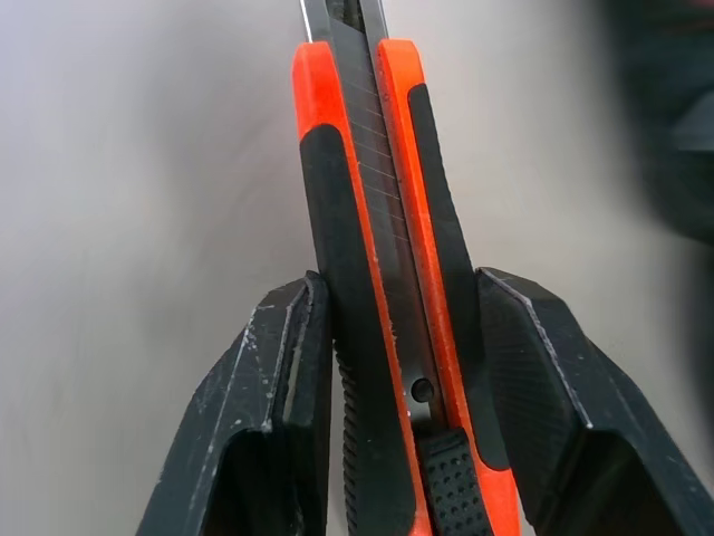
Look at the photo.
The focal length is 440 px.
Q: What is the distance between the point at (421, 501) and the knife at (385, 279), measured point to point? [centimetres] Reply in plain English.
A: The real-world distance between the point at (421, 501) and the knife at (385, 279) is approximately 4.7 centimetres.
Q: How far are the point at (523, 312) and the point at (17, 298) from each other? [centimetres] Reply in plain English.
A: The distance of the point at (523, 312) from the point at (17, 298) is about 11.4 centimetres.
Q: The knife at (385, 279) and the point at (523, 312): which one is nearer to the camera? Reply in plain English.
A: Between the knife at (385, 279) and the point at (523, 312), the one more in the foreground is the point at (523, 312).
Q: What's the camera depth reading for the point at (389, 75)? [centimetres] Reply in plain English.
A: Judging by eye, the point at (389, 75) is 10.5 centimetres from the camera.
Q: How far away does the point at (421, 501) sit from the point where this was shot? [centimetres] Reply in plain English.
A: Along the camera's viewing axis, the point at (421, 501) is 9.0 centimetres out.
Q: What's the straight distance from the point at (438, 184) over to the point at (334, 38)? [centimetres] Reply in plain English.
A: From the point at (438, 184) to the point at (334, 38) it is 4.6 centimetres.
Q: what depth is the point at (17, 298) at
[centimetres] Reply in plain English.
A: The depth of the point at (17, 298) is 10.5 centimetres.
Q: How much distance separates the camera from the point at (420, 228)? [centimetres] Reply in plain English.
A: Measured from the camera, the point at (420, 228) is 9.9 centimetres away.
